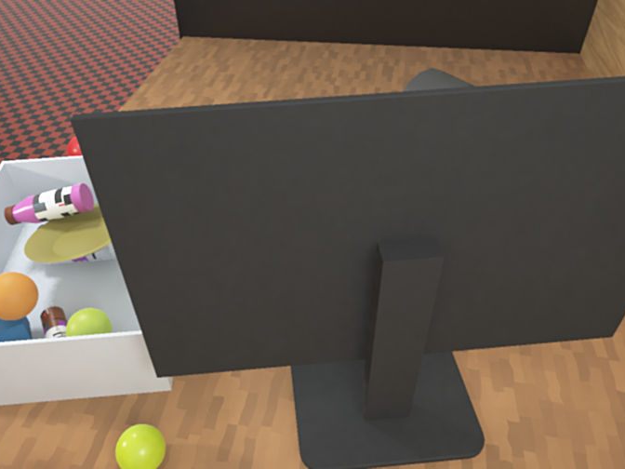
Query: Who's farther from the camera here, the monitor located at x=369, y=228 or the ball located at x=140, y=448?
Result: the ball
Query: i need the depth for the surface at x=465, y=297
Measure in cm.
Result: 56.4 cm
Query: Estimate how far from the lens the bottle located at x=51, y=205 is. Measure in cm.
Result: 80.4 cm
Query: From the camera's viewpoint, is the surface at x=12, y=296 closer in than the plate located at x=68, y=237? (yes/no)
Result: yes
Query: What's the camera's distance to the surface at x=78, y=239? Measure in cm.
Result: 79.7 cm
